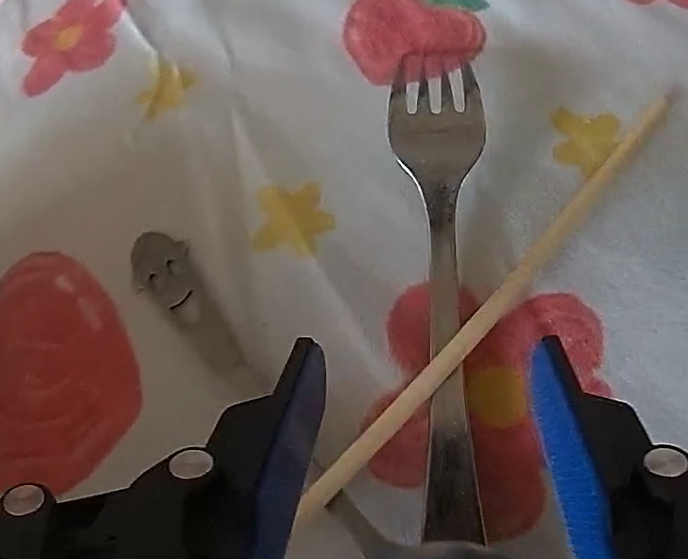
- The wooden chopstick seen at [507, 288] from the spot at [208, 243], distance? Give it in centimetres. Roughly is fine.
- 9cm
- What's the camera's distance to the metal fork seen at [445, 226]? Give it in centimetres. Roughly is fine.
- 16cm
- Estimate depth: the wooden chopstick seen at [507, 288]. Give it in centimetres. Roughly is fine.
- 15cm
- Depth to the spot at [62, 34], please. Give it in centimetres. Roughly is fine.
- 21cm
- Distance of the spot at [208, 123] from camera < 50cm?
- Yes
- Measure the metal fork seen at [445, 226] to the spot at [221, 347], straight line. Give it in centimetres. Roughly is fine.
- 7cm
